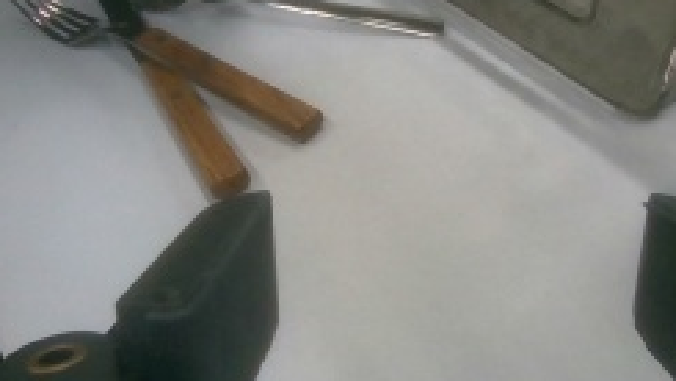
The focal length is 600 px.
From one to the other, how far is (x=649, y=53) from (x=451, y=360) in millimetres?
137

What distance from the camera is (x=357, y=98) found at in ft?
0.891

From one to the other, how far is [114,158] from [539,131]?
18.1 cm

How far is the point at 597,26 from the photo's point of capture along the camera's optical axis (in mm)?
228

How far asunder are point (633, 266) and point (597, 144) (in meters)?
0.058

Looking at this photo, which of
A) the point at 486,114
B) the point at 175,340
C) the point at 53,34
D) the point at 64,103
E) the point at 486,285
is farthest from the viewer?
the point at 53,34

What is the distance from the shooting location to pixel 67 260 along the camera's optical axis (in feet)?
0.770

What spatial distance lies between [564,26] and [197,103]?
160 millimetres

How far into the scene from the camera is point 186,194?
0.812 ft

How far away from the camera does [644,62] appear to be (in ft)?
0.720

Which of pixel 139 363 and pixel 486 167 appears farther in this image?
pixel 486 167

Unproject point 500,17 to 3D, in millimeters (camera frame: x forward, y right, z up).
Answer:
(275, 77, 81)

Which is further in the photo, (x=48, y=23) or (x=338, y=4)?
(x=48, y=23)

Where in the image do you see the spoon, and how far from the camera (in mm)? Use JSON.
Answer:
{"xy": [274, 1], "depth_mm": 324}

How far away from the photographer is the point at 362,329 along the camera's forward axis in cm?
19.8

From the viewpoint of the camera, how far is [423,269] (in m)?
0.209

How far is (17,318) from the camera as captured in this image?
0.221 m

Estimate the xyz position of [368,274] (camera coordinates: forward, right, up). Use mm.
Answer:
(211, 11, -30)

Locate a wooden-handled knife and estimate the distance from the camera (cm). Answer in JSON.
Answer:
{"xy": [211, 70], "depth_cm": 27.2}
